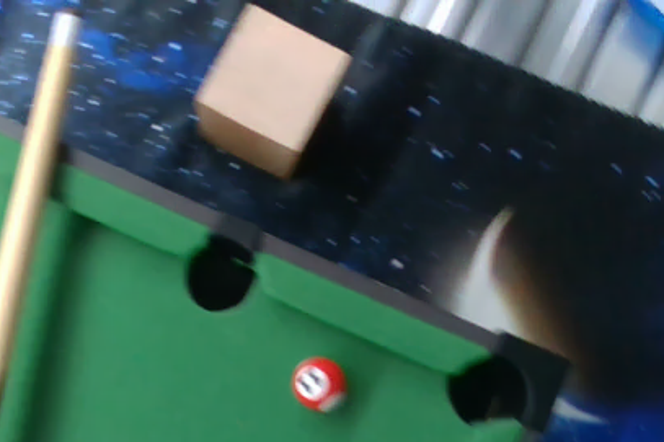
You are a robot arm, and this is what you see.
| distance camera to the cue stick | 33 cm |
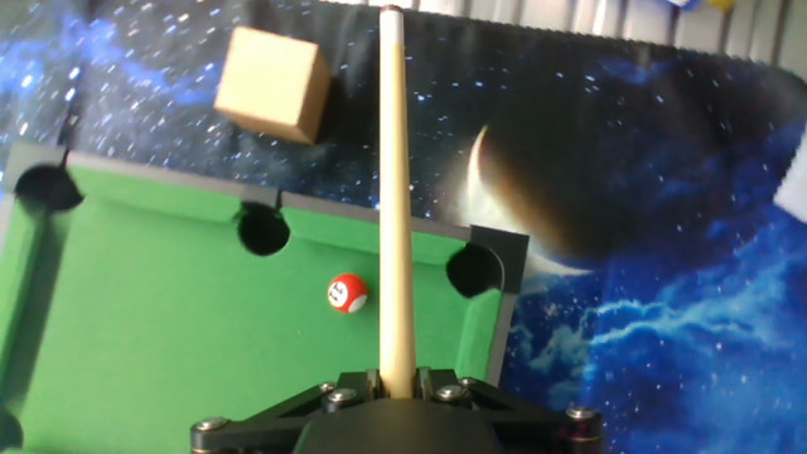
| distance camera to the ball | 35 cm |
